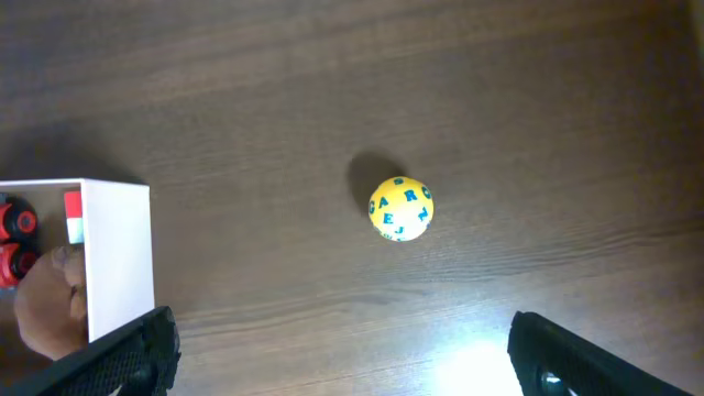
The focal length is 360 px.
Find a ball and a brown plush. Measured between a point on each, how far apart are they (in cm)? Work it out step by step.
Ball: pixel (402, 208), depth ≈ 34.2 cm
Brown plush: pixel (50, 301), depth ≈ 32.1 cm
Gap across the image ≈ 33.3 cm
Depth gap = 34.2 − 32.1 = 2.1 cm
Distance = √(gap across the image² + depth gap²) = √(33.3² + 2.1²) = 33.4 cm
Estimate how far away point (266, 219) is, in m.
0.401
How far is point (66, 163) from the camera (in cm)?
39.6
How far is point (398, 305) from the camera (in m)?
0.403
